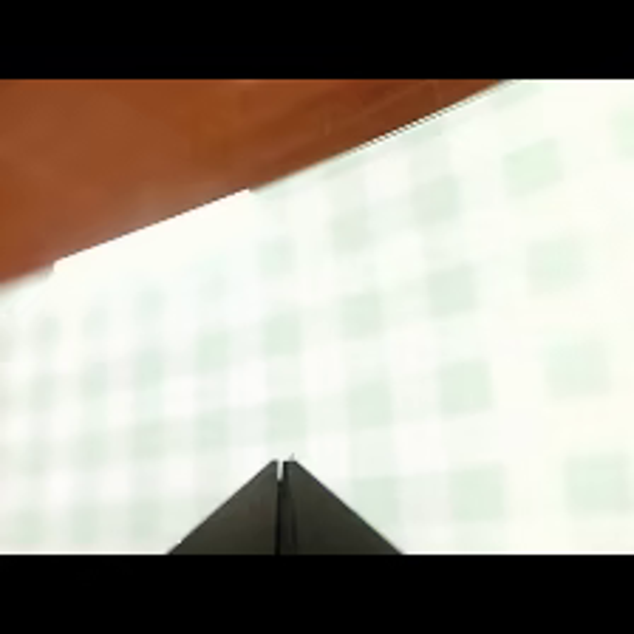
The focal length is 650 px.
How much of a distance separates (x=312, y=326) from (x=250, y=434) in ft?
0.363

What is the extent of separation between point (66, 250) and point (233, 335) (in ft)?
0.773

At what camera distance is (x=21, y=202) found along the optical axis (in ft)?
2.035

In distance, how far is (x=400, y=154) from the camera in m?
0.557

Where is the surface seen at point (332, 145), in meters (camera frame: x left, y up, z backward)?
(-0.051, 0.183, -0.576)

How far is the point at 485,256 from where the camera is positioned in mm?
505

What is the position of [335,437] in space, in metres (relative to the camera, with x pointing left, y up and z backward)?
(-0.050, -0.071, -0.539)

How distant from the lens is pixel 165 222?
67.7cm

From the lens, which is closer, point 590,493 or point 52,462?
point 590,493

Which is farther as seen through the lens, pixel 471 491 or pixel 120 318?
pixel 120 318

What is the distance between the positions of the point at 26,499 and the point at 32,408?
0.321 ft

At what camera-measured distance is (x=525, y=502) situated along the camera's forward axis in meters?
0.457

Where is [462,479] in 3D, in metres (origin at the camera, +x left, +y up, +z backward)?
(-0.139, -0.095, -0.483)

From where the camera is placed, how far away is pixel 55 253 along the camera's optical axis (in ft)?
2.352

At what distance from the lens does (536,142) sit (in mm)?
501

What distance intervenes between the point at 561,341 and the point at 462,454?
0.108m

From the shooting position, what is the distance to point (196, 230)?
2.149 feet

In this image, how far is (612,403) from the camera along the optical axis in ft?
1.441

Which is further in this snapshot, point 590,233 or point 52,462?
point 52,462

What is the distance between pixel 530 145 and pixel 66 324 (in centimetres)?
49.7
